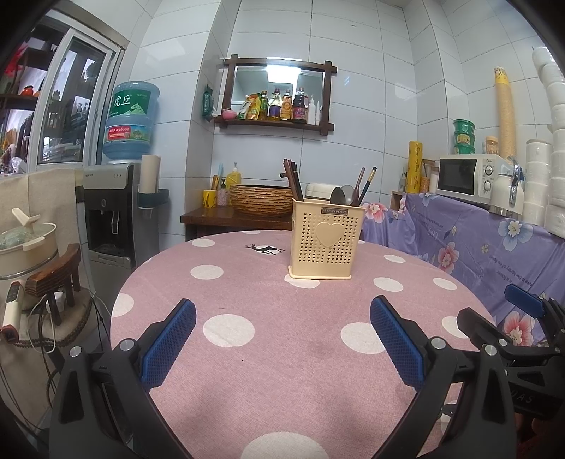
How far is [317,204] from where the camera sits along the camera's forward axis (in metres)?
0.40

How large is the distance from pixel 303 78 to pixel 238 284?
1468 millimetres

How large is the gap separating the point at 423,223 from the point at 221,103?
147.9cm

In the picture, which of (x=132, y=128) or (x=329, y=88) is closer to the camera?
(x=132, y=128)

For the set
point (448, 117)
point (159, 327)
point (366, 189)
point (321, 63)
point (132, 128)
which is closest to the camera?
point (159, 327)

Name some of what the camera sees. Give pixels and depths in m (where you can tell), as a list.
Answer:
- pot [25,244]
- basket [261,200]: 0.996 m
- round pink polka-dot table [268,339]: 0.254 m
- cream perforated utensil holder [327,240]: 0.418 m
- water dispenser [117,208]

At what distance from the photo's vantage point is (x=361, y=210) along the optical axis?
15.83 inches

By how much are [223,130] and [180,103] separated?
1.454 ft

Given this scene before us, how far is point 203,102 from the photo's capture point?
987 millimetres

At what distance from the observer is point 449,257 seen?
29.72 inches

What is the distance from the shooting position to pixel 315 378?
19.5 centimetres

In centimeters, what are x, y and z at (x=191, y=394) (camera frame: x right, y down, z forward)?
(-8.8, 15.2, 15.5)

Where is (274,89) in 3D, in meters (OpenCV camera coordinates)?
(-0.058, -1.003, 1.234)

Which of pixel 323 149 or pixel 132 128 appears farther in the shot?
pixel 323 149

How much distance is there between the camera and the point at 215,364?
201 millimetres

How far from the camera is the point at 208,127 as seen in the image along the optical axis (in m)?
1.17

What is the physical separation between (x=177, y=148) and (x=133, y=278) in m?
0.83

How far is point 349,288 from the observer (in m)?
0.41
